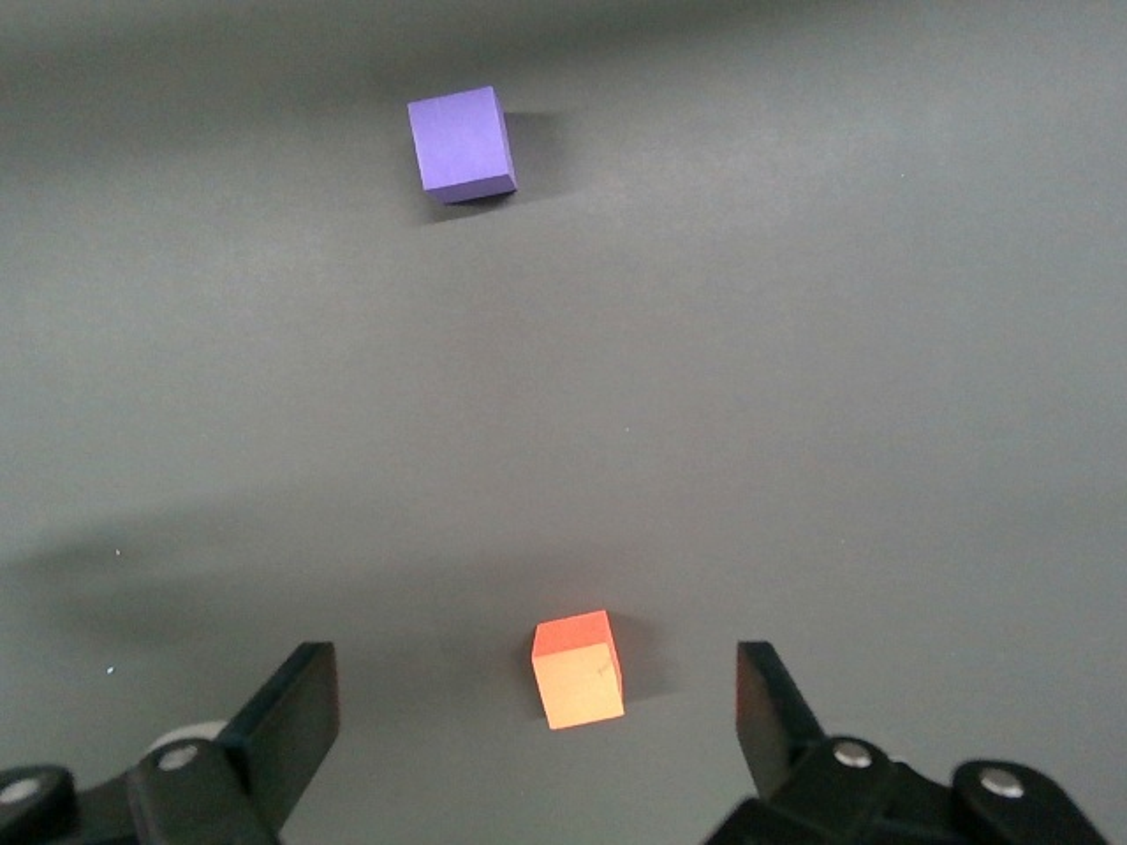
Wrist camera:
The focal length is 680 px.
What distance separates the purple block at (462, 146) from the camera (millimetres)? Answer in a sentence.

The z-distance from the camera to the purple block at (462, 146) is 476 millimetres.

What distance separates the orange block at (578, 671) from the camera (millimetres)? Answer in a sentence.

The z-distance from the camera to the orange block at (578, 671) is 534 millimetres.

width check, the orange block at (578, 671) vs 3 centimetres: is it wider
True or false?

True

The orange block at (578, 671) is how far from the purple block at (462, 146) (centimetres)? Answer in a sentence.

The real-world distance between the purple block at (462, 146) and the orange block at (578, 671) is approximately 40.2 centimetres.

